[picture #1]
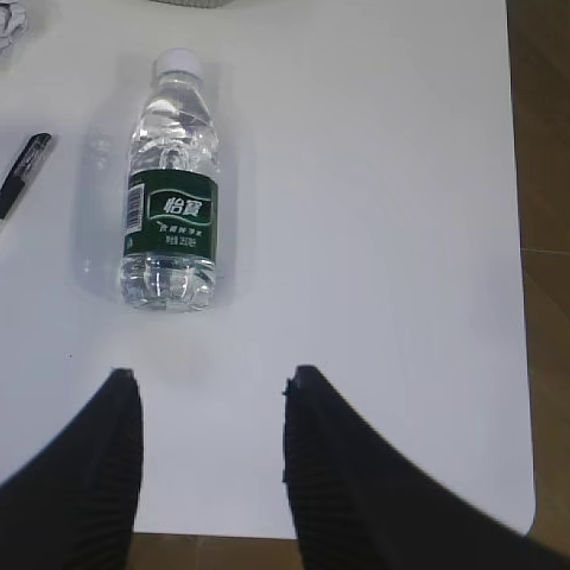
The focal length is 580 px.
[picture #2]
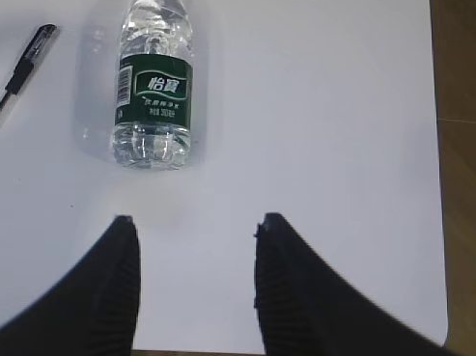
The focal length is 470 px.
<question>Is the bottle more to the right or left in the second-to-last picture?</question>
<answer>Left.</answer>
